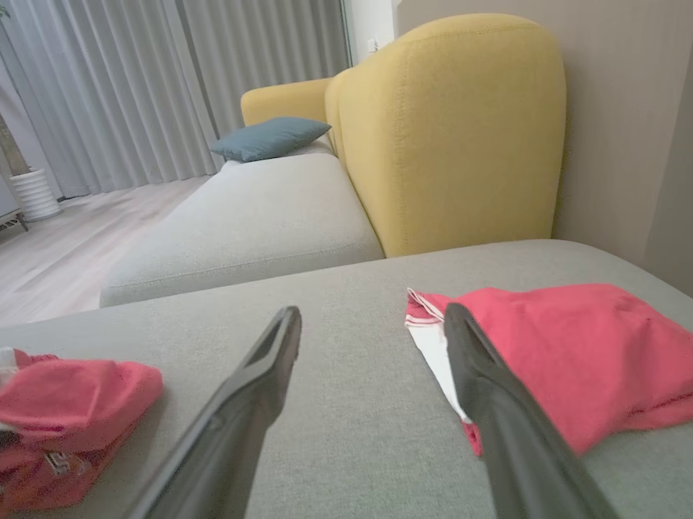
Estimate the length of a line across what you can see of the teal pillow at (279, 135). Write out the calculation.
Real span ≈ 54.0 cm
Endpoints: (219, 154), (323, 122)
Span in the image = √((323 - 219)² + (154 - 122)²) = 109 px
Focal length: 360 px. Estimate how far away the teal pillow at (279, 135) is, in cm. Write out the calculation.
Depth = focal length · real span / span in the image = 360 · 54.0 / 109 = 178.3 cm
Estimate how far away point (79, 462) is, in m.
0.224
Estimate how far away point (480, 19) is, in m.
0.522
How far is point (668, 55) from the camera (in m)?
0.407
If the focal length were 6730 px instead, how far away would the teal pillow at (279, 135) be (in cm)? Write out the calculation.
Depth = focal length · real span / span in the image = 6730 · 54.0 / 109 = 3334.1 cm
